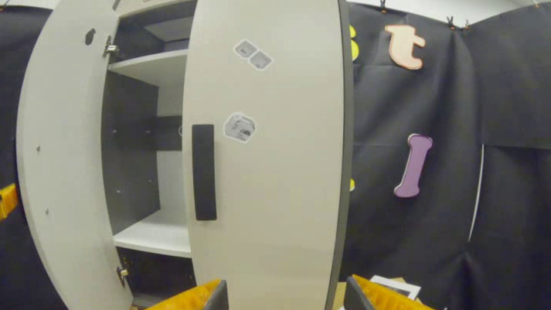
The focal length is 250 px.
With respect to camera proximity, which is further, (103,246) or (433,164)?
(433,164)

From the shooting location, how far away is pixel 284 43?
1.130 ft

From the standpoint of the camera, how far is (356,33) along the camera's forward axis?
946mm

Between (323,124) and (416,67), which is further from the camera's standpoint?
(416,67)

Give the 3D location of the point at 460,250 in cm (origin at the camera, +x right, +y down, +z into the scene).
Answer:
(89.9, 48.5, 85.7)

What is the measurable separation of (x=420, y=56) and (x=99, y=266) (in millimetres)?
1394

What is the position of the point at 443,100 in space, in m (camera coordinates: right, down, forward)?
(0.734, -0.302, 0.891)

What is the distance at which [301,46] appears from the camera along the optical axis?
352 mm

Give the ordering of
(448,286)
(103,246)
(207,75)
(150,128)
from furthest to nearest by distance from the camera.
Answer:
(448,286) > (150,128) > (103,246) > (207,75)

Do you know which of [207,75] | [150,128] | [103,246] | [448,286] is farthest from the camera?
[448,286]

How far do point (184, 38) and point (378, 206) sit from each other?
101.1 centimetres

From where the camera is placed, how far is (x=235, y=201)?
34.1 cm

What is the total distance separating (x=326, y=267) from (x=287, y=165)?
8.54 inches

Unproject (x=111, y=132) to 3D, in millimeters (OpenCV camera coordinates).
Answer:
(-377, -73, 481)

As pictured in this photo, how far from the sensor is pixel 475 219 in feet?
2.767

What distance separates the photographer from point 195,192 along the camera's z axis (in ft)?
1.007

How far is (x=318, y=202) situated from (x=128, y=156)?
48.9 cm

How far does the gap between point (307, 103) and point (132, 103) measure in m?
0.473

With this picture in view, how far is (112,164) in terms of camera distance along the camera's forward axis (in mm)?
485

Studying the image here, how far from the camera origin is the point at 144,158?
0.633 meters

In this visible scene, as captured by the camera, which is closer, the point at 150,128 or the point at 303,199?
the point at 303,199

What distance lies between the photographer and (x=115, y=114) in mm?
491

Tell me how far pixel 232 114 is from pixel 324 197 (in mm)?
196
